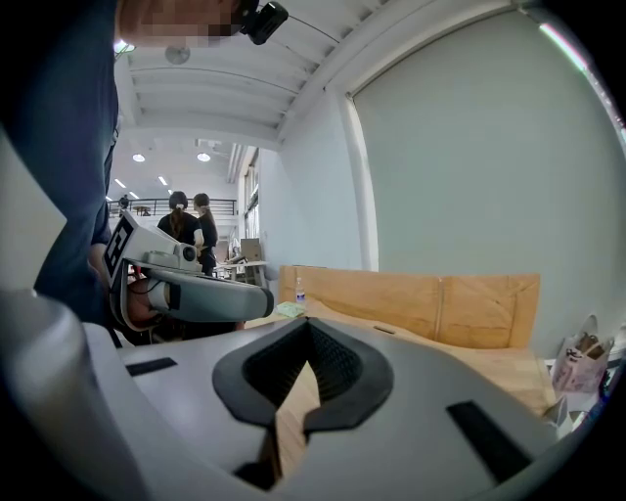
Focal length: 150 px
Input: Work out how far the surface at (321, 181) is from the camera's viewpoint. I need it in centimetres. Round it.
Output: around 123 centimetres
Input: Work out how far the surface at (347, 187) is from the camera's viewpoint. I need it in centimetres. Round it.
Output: around 98 centimetres
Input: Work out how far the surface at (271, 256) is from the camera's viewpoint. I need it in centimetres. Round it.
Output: around 234 centimetres
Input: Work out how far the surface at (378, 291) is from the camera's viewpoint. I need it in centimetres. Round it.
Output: around 75 centimetres
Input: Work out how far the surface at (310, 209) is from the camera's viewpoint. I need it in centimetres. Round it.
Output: around 139 centimetres
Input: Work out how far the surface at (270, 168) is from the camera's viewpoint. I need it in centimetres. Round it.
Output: around 239 centimetres
